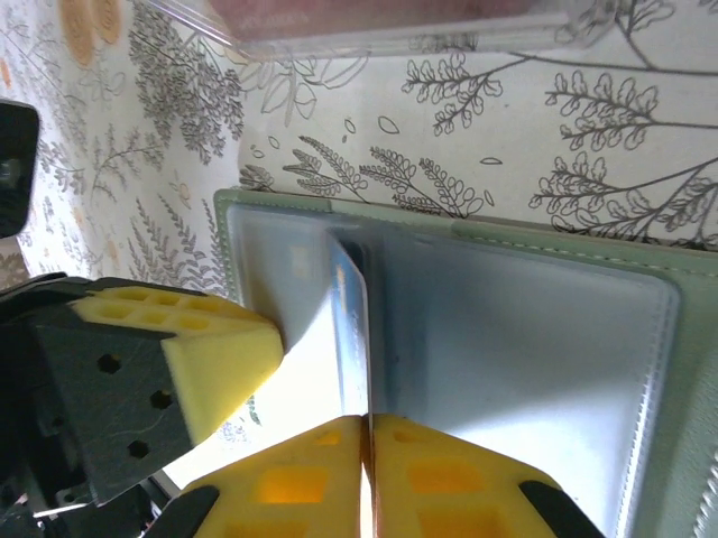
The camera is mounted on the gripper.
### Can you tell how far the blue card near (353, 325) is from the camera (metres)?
0.126 m.

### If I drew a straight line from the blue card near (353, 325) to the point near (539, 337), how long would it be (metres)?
My estimate is 0.050 m.

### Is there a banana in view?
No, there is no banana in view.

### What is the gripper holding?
A thin card, seen edge-on

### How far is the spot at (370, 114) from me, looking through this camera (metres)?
Maybe 0.113 m.

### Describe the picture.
Yellow gripper fingers hold a thin card edge-on over a green holder with clear plastic pockets, on a surface printed with leafy sprigs.

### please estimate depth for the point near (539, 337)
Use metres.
0.098 m or so.

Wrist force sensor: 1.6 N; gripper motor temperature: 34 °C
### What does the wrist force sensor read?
The wrist force sensor reads 1.6 N.

